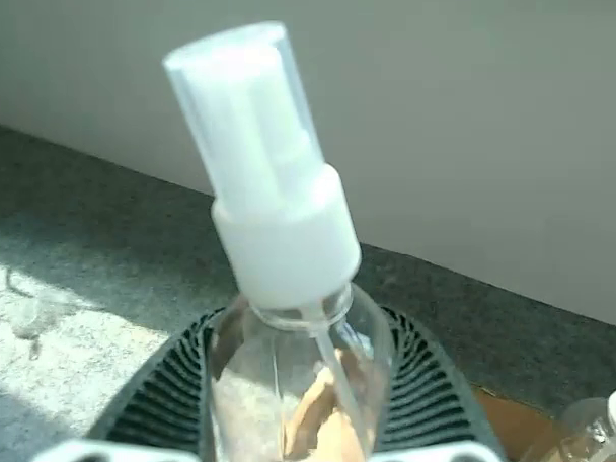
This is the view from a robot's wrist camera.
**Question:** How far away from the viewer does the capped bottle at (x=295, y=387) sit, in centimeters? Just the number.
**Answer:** 9.9

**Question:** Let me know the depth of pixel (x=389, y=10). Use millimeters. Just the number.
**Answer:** 267

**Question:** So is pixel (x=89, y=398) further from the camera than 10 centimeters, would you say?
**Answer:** yes

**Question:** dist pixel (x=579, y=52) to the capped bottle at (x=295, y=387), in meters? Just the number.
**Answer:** 0.243

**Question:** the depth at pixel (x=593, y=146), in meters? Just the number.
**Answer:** 0.265

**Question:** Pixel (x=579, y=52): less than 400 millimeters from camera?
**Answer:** yes

